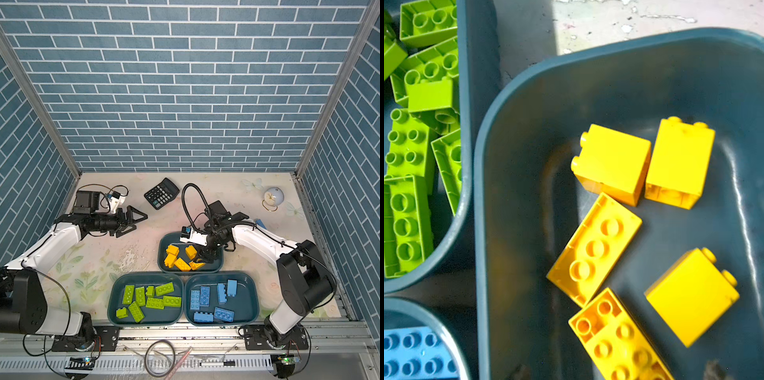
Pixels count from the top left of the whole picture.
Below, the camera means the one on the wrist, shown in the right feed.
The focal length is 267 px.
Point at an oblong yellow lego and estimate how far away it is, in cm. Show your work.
Pixel: (622, 354)
Edges: (598, 370), (645, 337)
Apparent span = √((645 − 598)² + (370 − 337)²) = 57 px
Actual span ≈ 3.3 cm
Distance = focal length × actual span / apparent span = 267 × 3.3 / 57 = 15.5 cm
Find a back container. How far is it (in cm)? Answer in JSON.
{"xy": [677, 41], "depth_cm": 13.1}
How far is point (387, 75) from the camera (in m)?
0.204
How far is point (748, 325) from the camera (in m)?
0.168
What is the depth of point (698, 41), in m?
0.132
